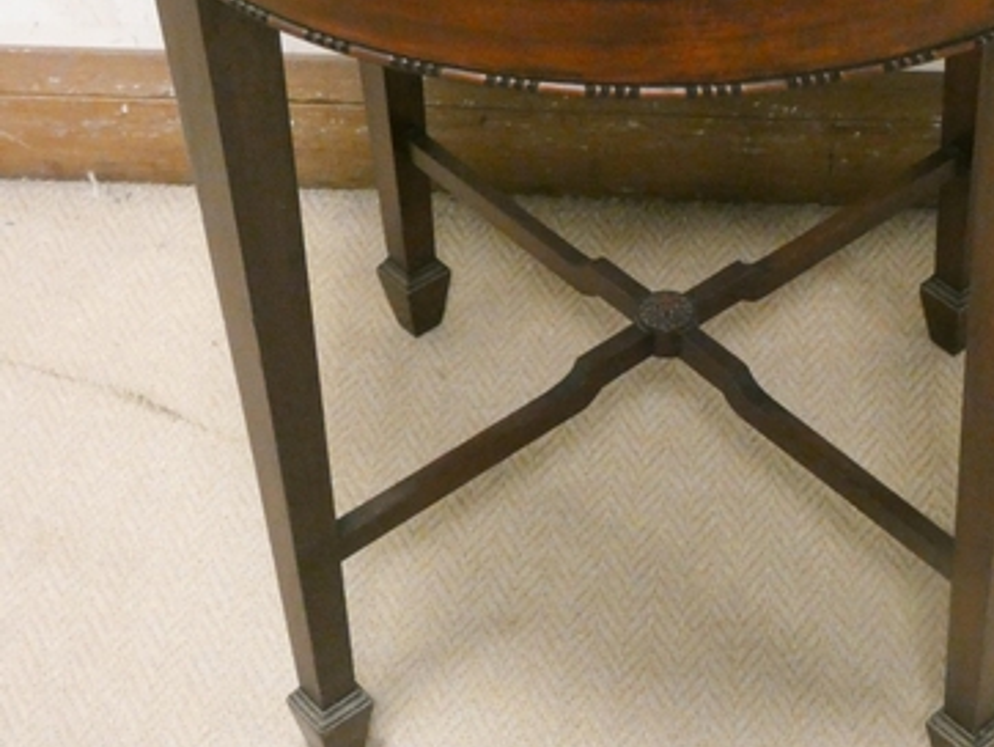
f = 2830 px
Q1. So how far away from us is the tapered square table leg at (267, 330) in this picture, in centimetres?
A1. ~185.1 cm

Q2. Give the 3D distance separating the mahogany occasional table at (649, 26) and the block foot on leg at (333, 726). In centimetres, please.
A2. ~76.9 cm

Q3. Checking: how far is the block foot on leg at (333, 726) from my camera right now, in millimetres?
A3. ~2100 mm

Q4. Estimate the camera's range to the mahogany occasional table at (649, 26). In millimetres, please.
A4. ~1528 mm

